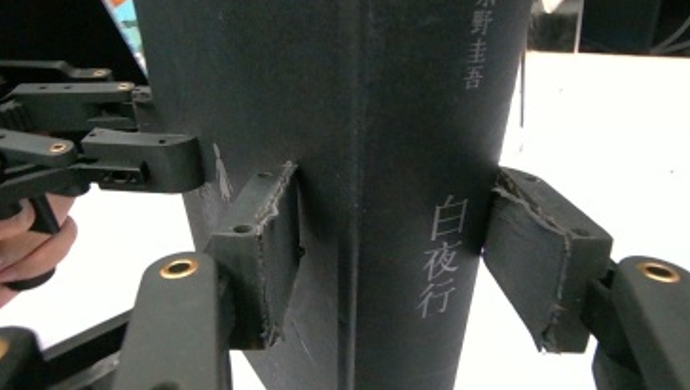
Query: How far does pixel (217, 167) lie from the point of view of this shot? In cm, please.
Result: 15.0 cm
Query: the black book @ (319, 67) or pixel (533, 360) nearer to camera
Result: the black book @ (319, 67)
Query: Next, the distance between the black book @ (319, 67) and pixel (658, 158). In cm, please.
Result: 29.2 cm
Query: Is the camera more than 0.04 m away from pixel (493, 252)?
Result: yes
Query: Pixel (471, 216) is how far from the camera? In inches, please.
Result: 3.5 in
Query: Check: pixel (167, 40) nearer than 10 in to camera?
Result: yes
